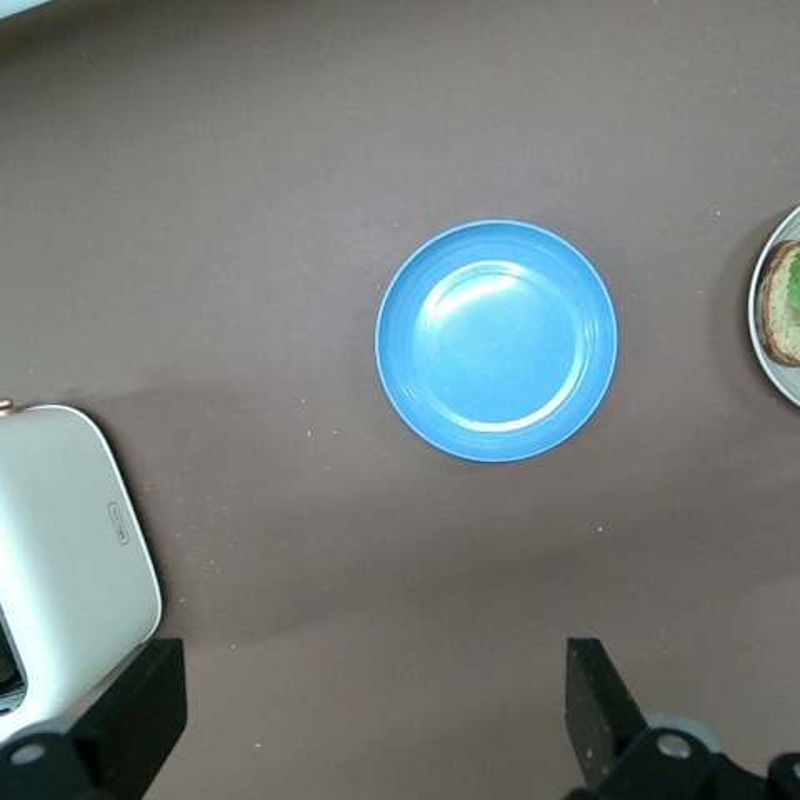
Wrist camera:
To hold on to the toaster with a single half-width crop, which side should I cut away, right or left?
Right.
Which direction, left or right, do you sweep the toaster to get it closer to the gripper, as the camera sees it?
Right.
